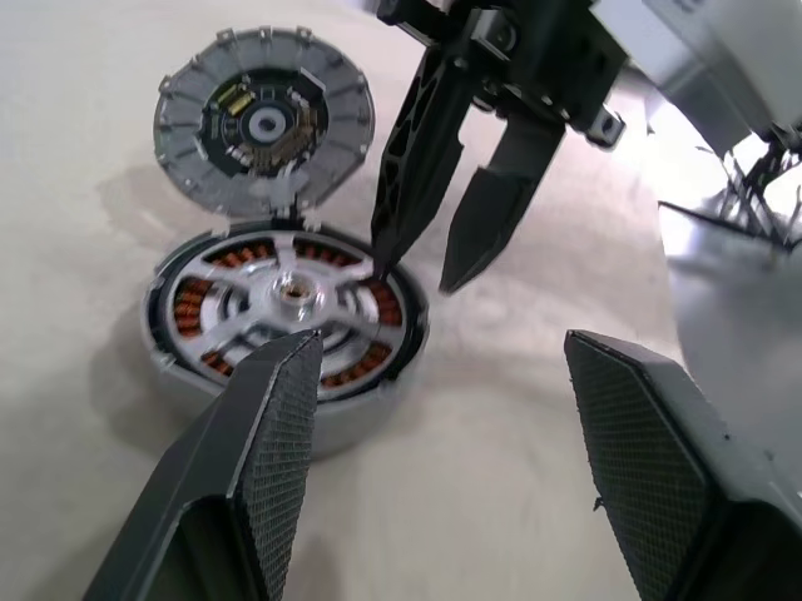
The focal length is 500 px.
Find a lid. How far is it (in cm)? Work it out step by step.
Location: (263, 125)
Edge pixels: (154, 122), (374, 122)
Size in the image = 374 - 154 = 220 px
Physical size ≈ 7.9 cm
Depth = focal length × physical size / size in the image = 500 × 7.9 / 220 = 18.0 cm
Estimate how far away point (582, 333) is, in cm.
10.0
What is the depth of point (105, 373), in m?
0.150
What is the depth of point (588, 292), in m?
0.246
